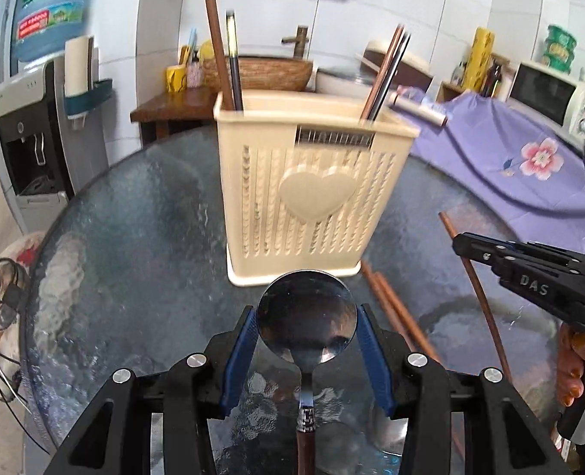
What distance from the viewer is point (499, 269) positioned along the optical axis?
122mm

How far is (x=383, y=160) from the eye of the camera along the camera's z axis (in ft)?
0.58

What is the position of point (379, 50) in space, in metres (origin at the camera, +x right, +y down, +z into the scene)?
(0.323, -0.729, 0.797)

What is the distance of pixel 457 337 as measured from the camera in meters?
0.21

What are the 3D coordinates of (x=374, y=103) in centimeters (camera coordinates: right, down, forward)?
(7.1, -11.9, 20.4)

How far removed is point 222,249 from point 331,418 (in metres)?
0.20

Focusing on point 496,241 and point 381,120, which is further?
point 381,120

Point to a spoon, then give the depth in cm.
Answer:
[307, 323], 11.6 cm

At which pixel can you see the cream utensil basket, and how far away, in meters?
(309, 198), 0.187 meters

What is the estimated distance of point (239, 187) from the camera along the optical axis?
17.1cm

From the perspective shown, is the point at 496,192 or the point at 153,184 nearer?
the point at 153,184

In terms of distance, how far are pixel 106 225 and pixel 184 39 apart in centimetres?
106.2

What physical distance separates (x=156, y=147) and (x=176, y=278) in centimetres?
34.9

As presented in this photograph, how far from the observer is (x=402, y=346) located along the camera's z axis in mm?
83

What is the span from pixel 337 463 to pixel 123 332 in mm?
200

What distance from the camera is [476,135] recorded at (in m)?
0.74

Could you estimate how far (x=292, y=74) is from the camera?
71.4 cm

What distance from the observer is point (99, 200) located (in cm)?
31.8

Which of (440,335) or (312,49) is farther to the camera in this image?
(312,49)
